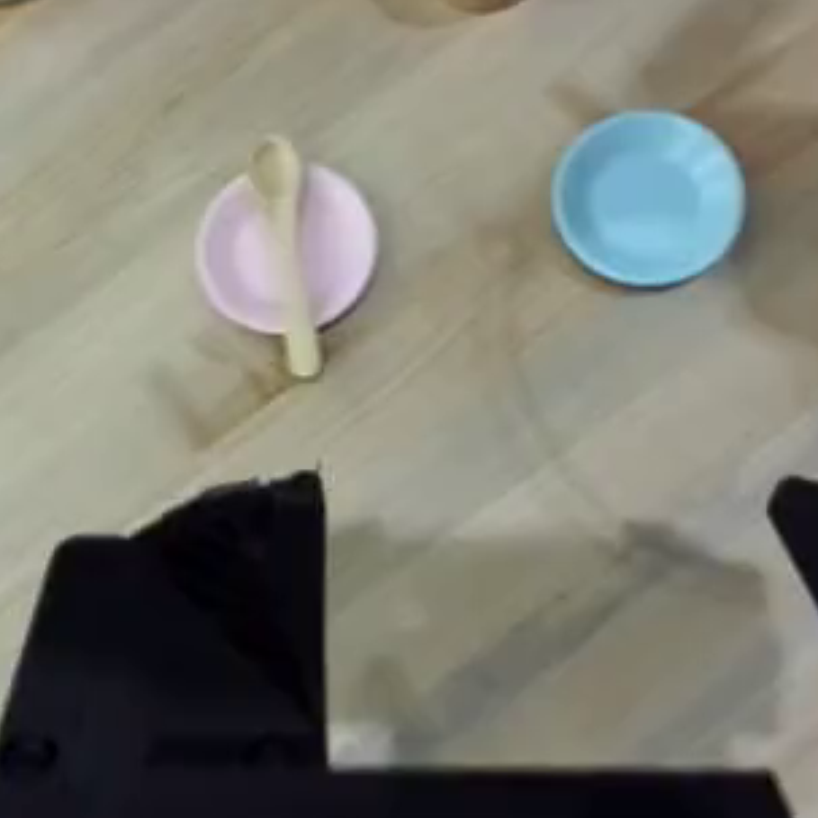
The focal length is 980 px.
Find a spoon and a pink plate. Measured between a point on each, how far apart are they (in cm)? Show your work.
Spoon: at (276, 171), depth ≈ 43.4 cm
Pink plate: at (338, 228), depth ≈ 43.4 cm
Difference in the image plane ≈ 3.7 cm
Depth difference = 43.4 - 43.4 = 0.0 cm
Total distance = sqrt(difference in the image plane^2 + depth difference^2) = sqrt(3.7^2 + 0.0^2) = 3.7 cm
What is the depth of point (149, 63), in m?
0.47
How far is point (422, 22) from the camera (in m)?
0.46
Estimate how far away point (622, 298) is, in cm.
42.3
